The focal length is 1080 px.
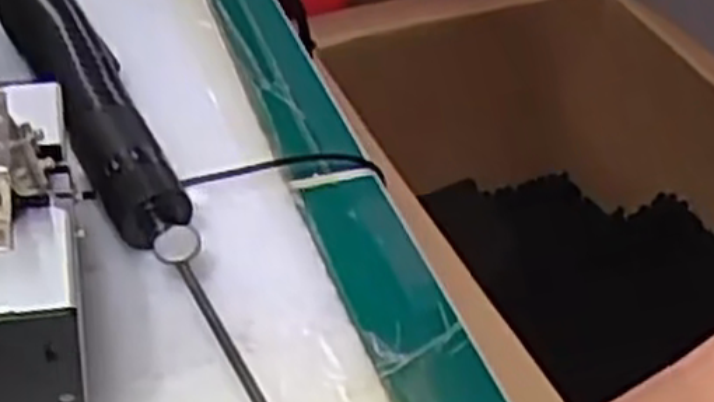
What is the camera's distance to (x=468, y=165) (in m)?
1.423

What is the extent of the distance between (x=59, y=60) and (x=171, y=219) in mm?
115

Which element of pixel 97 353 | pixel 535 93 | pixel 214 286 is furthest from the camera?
pixel 535 93

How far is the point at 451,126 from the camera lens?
135.8 centimetres

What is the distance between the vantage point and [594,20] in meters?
1.284

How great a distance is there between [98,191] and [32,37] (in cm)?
11.1

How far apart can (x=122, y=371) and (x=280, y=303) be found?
0.077 meters

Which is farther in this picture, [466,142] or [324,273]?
[466,142]

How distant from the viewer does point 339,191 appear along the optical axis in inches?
20.61

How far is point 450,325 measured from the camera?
46.5 centimetres

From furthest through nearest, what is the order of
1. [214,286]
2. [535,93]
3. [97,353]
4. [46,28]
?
[535,93]
[46,28]
[214,286]
[97,353]

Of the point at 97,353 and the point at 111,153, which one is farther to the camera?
the point at 111,153

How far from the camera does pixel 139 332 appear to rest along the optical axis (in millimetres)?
436

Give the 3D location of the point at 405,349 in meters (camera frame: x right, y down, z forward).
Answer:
(0.020, 0.063, 0.456)

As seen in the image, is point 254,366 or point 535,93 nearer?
point 254,366

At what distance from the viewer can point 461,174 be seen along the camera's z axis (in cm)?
142.6

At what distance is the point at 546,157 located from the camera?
4.726 ft

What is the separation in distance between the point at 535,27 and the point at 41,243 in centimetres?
97.7

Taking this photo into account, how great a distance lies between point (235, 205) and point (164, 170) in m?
0.041

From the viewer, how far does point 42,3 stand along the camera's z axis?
0.540m

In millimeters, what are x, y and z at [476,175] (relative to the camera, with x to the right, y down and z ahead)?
(160, -34, 1436)

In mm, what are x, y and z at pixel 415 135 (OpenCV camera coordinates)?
(73, -83, 1348)

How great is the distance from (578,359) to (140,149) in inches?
42.15
